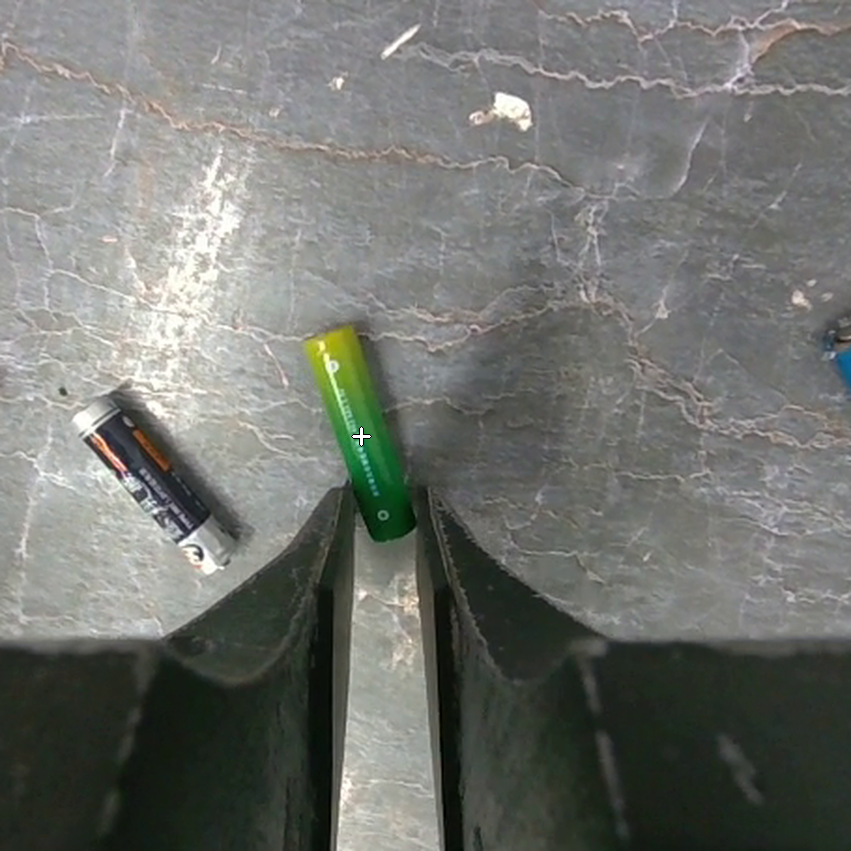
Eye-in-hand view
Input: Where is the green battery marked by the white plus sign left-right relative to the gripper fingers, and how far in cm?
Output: left 0.4
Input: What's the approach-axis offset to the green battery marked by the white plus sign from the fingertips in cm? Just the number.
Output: 0.7
